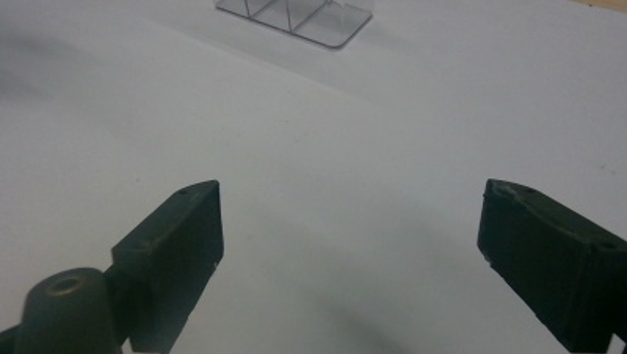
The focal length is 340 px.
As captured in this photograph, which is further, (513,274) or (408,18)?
(408,18)

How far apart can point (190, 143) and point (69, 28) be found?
184 millimetres

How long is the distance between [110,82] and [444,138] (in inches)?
9.02

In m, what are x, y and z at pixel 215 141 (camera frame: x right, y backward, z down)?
(-0.059, -0.205, -0.021)

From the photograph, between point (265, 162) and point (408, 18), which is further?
point (408, 18)

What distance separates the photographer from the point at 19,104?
234mm

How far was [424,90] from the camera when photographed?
0.724 feet

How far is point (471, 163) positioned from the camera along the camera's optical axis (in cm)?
18.6

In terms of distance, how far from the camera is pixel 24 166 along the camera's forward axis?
20.2cm

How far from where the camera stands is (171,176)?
192mm

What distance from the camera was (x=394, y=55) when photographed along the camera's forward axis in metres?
0.242

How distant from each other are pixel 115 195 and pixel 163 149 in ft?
0.120

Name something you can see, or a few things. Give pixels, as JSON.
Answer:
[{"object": "clear box", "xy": [293, 10]}]

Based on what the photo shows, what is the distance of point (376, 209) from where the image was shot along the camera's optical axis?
0.173 metres

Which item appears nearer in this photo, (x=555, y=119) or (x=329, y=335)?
(x=329, y=335)

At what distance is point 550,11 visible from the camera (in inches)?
10.33

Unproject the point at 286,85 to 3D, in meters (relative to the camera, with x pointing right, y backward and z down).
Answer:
(-0.018, -0.231, -0.062)

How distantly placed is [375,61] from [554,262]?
0.644ft
